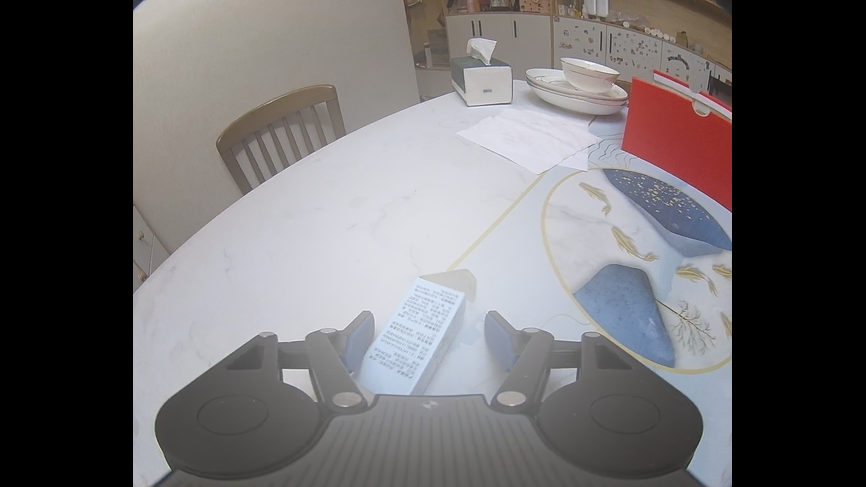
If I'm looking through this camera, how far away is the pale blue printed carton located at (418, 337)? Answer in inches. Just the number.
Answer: 5.2
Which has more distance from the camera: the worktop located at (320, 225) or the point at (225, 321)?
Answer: worktop located at (320, 225)
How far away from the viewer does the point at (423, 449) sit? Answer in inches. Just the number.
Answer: 1.7
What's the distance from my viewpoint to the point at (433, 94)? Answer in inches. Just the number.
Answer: 104.0
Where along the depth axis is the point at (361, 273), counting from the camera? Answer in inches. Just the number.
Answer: 8.2
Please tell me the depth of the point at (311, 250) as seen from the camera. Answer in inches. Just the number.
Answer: 9.2
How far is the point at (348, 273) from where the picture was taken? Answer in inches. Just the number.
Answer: 8.3
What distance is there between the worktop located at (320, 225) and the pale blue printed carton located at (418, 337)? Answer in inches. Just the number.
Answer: 6.8
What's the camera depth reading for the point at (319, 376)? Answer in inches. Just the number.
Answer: 2.8
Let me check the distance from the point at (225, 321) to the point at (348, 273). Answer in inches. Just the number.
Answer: 4.8
